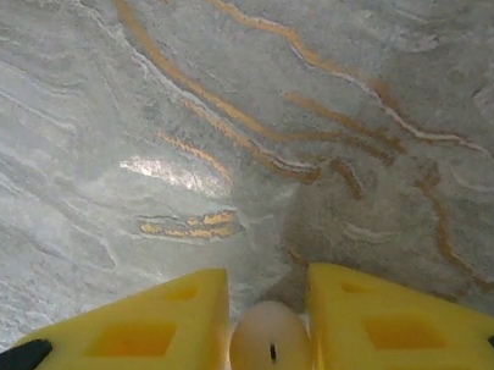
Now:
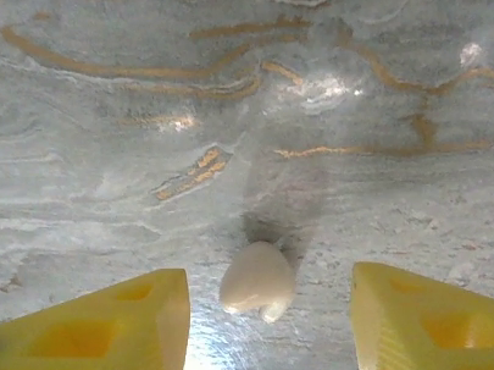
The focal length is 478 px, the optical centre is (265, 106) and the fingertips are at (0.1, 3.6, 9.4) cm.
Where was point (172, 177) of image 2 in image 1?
[169, 216]
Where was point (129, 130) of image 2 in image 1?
[163, 146]
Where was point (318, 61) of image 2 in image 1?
[389, 190]
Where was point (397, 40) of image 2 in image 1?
[476, 215]
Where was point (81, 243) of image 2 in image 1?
[29, 226]
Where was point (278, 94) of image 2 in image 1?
[330, 198]
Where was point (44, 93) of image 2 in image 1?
[108, 64]
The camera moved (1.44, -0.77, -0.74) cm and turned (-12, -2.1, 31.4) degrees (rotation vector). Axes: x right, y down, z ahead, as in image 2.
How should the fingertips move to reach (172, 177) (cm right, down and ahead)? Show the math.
In image 1: (169, 216)
Lens distortion: small
Without the rotation = (169, 216) rotated by (12, 2.1, -31.4) degrees = (232, 146)
Shift in x = 232 − 172 = 60 px
Pixels from centre = 232 − 265 = -33 px
Depth = (focal length × move right − pixels from centre × move ahead) / shift = (478 × 1.44 − (-33) × (-0.74)) / 60 = (688.32 − 24.42) / 60 = 663.9 / 60 = 11.1 cm
Right of the camera = (x − centre x) × depth / focal length = (172 − 265) × 11.1 / 478 = -2.2 cm
Down from the camera = (y − centre y) × depth / focal length = (177 − 106) × 11.1 / 478 = 1.6 cm
From the fingertips = (right, down, depth) − fingertips = (-2.2, 1.6, 11.1) − (0.1, 3.6, 9.4) = (-2.3, -2.0, 1.7) cm
Would the fingertips close on that exact spot? no
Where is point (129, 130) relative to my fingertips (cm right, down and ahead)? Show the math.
In image 1: (163, 146)
Lens distortion: small
Without the rotation = (163, 146) rotated by (12, 2.1, -31.4) degrees = (190, 93)
Shift in x = 190 − 129 = 61 px
Pixels from centre = 190 − 265 = -75 px
Depth = (focal length × move right − pixels from centre × move ahead) / shift = (478 × 1.44 − (-75) × (-0.74)) / 61 = (688.32 − 55.5) / 61 = 632.82 / 61 = 10.4 cm
Right of the camera = (x − centre x) × depth / focal length = (129 − 265) × 10.4 / 478 = -3.0 cm
Down from the camera = (y − centre y) × depth / focal length = (130 − 106) × 10.4 / 478 = 0.5 cm
From the fingertips = (right, down, depth) − fingertips = (-3.0, 0.5, 10.4) − (0.1, 3.6, 9.4) = (-3.1, -3.1, 1.0) cm
Would the fingertips close on that exact spot? no
